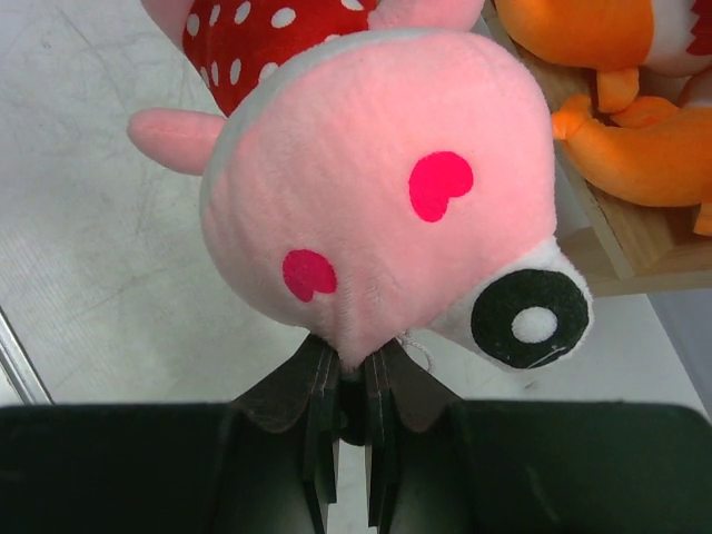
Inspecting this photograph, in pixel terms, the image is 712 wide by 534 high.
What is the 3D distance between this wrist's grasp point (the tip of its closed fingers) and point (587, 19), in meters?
0.294

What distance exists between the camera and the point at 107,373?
1.321 feet

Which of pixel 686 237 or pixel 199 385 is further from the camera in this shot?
pixel 199 385

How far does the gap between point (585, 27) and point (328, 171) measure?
0.996ft

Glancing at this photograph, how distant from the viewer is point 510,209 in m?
0.098

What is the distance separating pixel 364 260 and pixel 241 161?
0.038 meters

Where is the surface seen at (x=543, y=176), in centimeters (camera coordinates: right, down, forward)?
(4.3, -2.0, 9.9)

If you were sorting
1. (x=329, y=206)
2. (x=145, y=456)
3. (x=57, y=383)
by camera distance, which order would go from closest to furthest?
(x=145, y=456)
(x=329, y=206)
(x=57, y=383)

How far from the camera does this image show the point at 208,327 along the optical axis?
17.23 inches

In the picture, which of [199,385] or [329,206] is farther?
[199,385]

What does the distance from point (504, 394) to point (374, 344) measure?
1.597 feet

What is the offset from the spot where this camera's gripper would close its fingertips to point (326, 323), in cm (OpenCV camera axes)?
(-0.4, -0.4, -4.1)

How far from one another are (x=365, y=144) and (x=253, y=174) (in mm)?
29

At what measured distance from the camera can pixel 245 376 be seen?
443 mm

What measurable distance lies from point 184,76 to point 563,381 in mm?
586

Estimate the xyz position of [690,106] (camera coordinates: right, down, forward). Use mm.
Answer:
(249, -118, 320)

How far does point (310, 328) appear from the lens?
0.114m

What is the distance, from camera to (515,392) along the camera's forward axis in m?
0.543

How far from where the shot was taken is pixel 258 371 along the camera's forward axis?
0.448 meters

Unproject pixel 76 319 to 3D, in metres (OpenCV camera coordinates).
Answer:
(-0.256, 0.050, 0.401)

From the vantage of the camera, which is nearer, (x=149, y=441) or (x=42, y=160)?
(x=149, y=441)

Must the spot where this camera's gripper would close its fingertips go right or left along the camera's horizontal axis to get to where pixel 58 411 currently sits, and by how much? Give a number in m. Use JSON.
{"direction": "left", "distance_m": 0.019}

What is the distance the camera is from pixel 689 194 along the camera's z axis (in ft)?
1.016

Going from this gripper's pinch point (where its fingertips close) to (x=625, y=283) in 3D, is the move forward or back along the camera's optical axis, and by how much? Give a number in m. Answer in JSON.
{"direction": "forward", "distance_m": 0.203}

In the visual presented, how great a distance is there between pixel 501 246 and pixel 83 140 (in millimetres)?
456

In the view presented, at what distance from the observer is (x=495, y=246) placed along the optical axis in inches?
3.94

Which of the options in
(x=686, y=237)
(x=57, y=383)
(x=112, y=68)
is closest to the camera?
(x=686, y=237)
